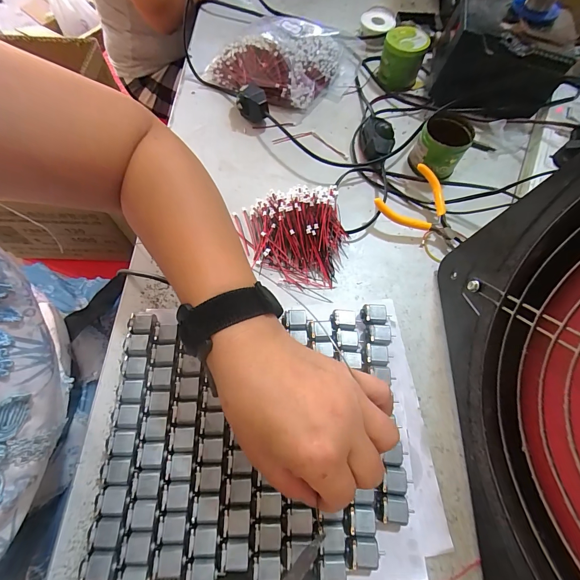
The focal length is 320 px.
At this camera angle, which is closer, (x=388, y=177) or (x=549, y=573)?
(x=549, y=573)

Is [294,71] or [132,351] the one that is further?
[294,71]

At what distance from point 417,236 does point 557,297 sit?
17.0cm

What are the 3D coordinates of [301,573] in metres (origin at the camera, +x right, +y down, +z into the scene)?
(0.007, 0.179, 0.200)

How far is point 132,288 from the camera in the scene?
318 mm

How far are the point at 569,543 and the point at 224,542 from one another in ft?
0.71

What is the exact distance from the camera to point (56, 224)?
0.55 metres

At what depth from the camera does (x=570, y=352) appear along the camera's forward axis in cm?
19.3

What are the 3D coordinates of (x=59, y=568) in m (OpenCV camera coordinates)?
(-0.168, 0.203, 0.230)

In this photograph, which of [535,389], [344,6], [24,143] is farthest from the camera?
[344,6]

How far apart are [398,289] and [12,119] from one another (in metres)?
0.32

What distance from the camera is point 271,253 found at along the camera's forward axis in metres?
0.34

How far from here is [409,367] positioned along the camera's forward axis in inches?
11.77

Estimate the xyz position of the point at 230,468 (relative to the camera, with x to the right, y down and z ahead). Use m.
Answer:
(-0.046, 0.140, 0.247)

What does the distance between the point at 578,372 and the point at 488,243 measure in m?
0.12

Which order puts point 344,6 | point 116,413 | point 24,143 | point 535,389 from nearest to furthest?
1. point 24,143
2. point 535,389
3. point 116,413
4. point 344,6

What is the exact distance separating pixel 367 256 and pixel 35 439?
0.31 metres

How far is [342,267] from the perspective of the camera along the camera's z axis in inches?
13.28

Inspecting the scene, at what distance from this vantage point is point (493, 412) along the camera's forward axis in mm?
244

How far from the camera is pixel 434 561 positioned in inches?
9.43

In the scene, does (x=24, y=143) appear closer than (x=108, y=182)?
Yes

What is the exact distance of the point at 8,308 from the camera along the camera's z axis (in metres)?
0.18

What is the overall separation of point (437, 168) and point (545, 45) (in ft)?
0.61
